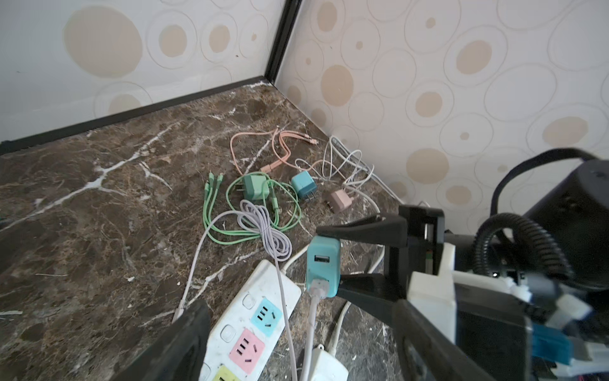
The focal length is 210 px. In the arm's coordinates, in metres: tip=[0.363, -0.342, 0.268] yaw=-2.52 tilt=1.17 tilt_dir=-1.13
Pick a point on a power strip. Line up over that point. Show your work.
Power strip: at (248, 328)
Going straight down, the gripper lands at: (225, 350)
Offset right in the image ≈ 0.024 m
Offset up in the image ≈ 0.023 m
Image right, in the arm's axes = (cos(yaw), sin(yaw)) = (cos(-2.52), sin(-2.52)) = (-0.813, -0.582)
Image up, in the arm's axes = (-sin(yaw), cos(yaw)) = (0.582, -0.813)
Move = offset right × image right + offset up × image up = 0.024 × (-0.813, -0.582) + 0.023 × (0.582, -0.813) = (-0.006, -0.033) m
New position = tip + move = (0.363, -0.342) + (-0.006, -0.033) = (0.357, -0.375) m
Length of the move = √((-0.006)² + (-0.033)²) = 0.034 m
Lined up already (within 0.02 m)? 0.034 ≥ 0.02, so no
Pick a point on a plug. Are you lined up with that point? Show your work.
Plug: at (324, 248)
Going straight down, the gripper lands at: (225, 350)
Offset right in the image ≈ 0.041 m
Offset up in the image ≈ 0.056 m
Image right, in the arm's axes = (cos(yaw), sin(yaw)) = (cos(-2.52), sin(-2.52)) = (-0.813, -0.582)
Image up, in the arm's axes = (-sin(yaw), cos(yaw)) = (0.582, -0.813)
Move = offset right × image right + offset up × image up = 0.041 × (-0.813, -0.582) + 0.056 × (0.582, -0.813) = (-0.001, -0.069) m
New position = tip + move = (0.363, -0.342) + (-0.001, -0.069) = (0.362, -0.411) m
Length of the move = √((-0.001)² + (-0.069)²) = 0.069 m
Lined up (within 0.02 m)? 0.069 ≥ 0.02, so no
